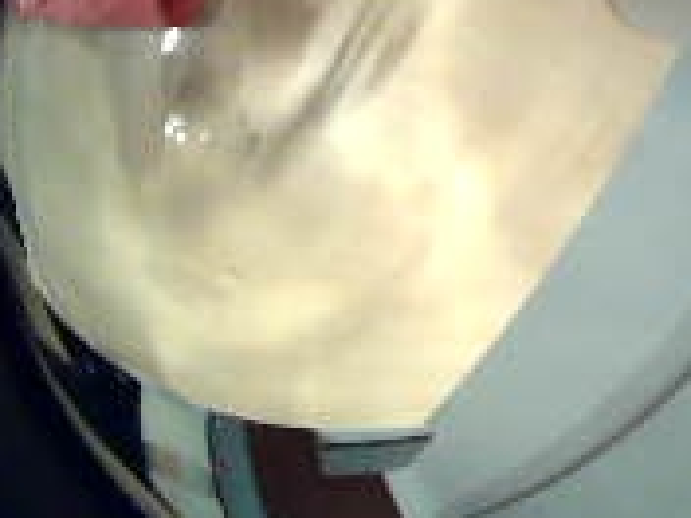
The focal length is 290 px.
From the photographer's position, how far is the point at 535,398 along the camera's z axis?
0.734 meters

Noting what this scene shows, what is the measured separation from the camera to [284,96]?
141 millimetres

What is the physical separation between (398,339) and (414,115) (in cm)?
20.0

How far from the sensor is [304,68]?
131 millimetres

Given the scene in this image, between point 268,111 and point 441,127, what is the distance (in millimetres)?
92

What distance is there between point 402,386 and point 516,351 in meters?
0.622

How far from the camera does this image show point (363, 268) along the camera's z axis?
0.219 metres

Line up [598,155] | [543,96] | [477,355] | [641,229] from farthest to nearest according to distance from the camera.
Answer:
[641,229] > [477,355] > [598,155] > [543,96]

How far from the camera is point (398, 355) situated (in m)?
0.300

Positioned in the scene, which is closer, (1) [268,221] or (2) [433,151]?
(2) [433,151]

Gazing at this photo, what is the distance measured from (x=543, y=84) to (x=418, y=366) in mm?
294

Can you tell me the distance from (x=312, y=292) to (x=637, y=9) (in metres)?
0.285

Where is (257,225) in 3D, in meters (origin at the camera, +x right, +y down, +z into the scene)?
(-0.053, -0.016, 0.194)

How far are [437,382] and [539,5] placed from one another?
38.7 cm

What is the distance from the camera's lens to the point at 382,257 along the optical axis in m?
0.213

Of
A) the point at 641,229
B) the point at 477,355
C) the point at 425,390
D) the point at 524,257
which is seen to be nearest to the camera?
the point at 524,257

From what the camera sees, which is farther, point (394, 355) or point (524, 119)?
point (394, 355)

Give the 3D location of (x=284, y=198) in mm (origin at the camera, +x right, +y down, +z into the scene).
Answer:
(-35, -32, 181)

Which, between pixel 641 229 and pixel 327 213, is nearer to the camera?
pixel 327 213

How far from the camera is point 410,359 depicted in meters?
0.309

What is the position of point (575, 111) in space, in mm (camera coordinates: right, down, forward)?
(148, -92, 138)

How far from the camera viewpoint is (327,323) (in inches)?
10.15

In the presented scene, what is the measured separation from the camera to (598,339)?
1.797 feet
